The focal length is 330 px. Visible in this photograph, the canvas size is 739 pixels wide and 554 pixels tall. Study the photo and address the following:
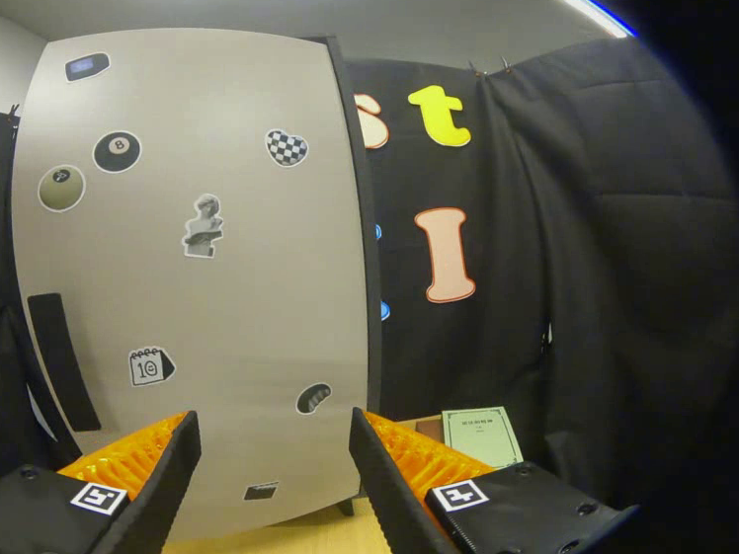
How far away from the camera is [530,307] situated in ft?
2.949

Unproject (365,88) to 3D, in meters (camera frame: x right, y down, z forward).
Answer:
(0.040, -0.698, 0.877)

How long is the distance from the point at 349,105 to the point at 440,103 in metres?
0.819

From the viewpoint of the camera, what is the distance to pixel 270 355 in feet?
0.961

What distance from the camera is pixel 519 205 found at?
933 mm

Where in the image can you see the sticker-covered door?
[202,268]

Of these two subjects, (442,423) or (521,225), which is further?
(521,225)

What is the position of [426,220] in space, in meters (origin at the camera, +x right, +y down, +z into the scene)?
(0.175, -0.184, 0.916)

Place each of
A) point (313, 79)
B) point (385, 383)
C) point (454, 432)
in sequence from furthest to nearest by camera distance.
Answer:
point (385, 383) > point (454, 432) > point (313, 79)

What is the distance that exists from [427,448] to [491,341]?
0.936 m

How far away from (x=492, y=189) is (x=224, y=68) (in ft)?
3.010

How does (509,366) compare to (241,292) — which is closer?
(241,292)

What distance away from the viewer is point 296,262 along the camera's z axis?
30.4cm

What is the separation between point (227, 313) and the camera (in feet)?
0.860

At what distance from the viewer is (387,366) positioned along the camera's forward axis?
2.879 feet

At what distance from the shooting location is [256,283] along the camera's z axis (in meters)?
0.279

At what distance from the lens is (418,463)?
3.80 inches

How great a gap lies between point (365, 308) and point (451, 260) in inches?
25.10
